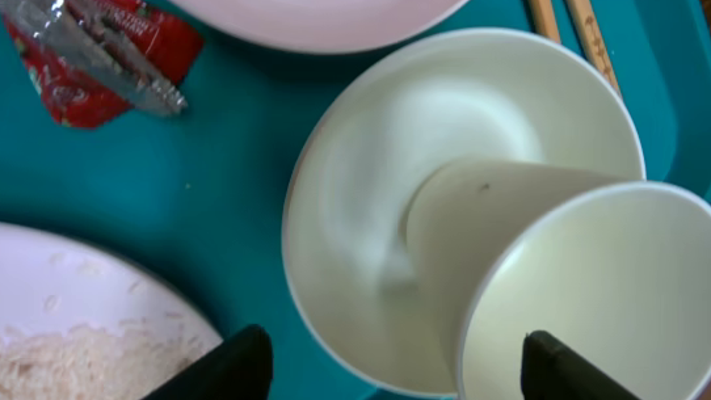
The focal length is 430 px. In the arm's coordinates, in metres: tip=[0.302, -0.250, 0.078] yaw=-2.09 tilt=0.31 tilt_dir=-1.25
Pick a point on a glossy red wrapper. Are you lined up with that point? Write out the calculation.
Glossy red wrapper: pixel (80, 102)
Going straight down, the gripper lands at: (356, 245)
Offset right in the picture ~ -0.086 m
Offset up in the picture ~ 0.052 m
Picture right, in the arm's axes = (cos(yaw), sin(yaw)) = (cos(-2.09), sin(-2.09)) = (-0.496, -0.868)
Picture up, in the arm's axes = (-sin(yaw), cos(yaw)) = (0.868, -0.496)
Move = offset right * picture right + offset up * picture up = -0.086 * (-0.496, -0.868) + 0.052 * (0.868, -0.496) = (0.088, 0.049) m
Goal = tip + move = (0.302, -0.250) + (0.088, 0.049) = (0.390, -0.201) m
Distance to move = sqrt(0.088**2 + 0.049**2) = 0.101 m
Lined up (within 0.02 m)? 0.101 >= 0.02, so no
